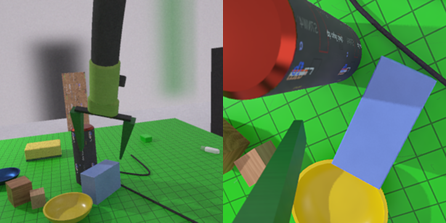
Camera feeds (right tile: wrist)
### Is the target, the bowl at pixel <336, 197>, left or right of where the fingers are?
Confirmed: left.

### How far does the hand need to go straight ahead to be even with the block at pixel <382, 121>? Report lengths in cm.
2.5 cm ahead.

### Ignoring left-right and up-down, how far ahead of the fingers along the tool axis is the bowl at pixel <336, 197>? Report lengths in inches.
1.9 in more.

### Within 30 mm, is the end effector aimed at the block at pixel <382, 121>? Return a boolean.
true

